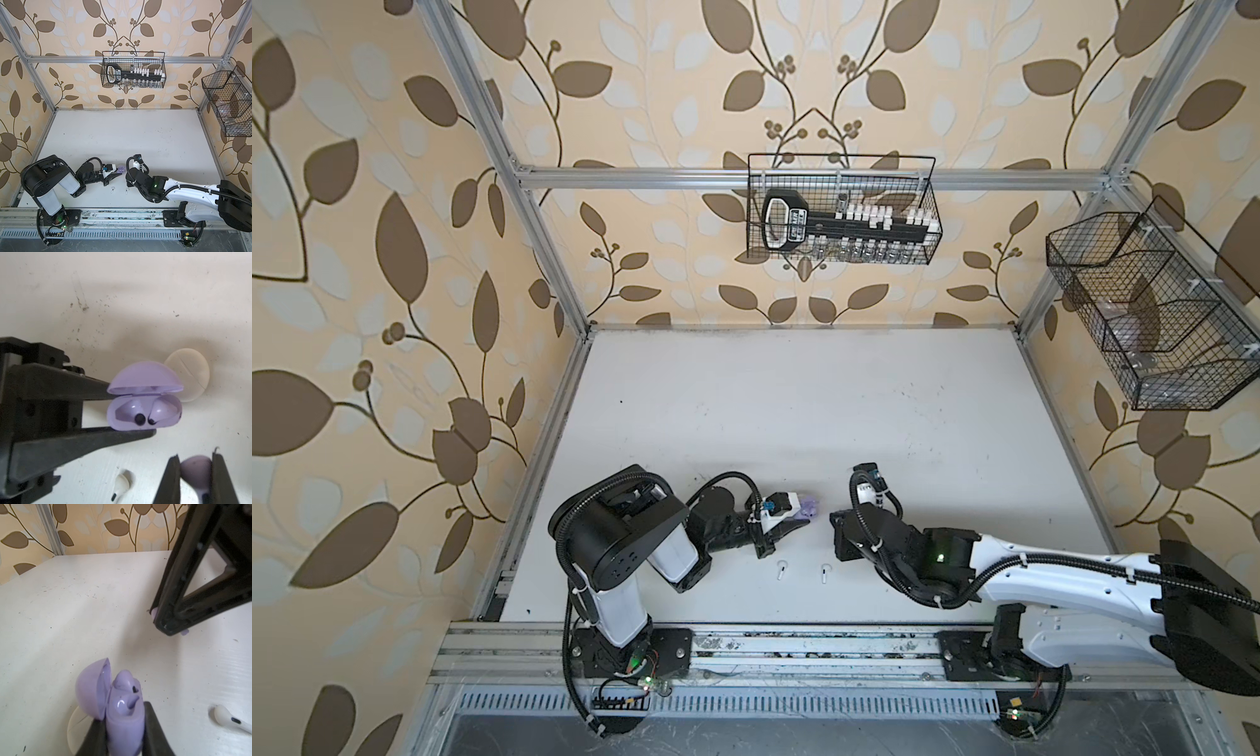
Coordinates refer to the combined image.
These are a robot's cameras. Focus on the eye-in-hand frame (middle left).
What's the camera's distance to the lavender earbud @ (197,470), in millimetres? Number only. 90
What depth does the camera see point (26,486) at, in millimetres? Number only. 162
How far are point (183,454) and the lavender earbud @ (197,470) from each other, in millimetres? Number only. 106
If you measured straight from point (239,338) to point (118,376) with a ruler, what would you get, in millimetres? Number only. 123
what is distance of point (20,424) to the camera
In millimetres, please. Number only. 157
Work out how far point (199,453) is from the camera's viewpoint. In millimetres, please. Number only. 181
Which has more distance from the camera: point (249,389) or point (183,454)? point (183,454)
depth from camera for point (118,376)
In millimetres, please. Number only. 157
